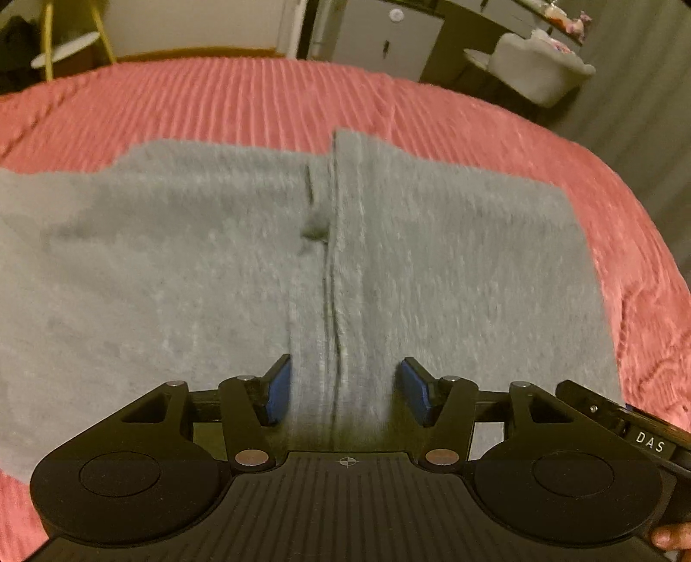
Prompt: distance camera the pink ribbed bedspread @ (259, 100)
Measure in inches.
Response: 11.4 in or so.

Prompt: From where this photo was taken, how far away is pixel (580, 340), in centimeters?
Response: Somewhere near 19.3 cm.

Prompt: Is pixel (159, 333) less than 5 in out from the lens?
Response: nope

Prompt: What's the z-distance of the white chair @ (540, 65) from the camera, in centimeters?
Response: The depth is 91.7 cm.

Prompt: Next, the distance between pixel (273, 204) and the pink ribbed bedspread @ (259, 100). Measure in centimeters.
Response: approx 17.3 cm

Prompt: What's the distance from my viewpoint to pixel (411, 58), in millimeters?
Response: Close to 1134 mm.

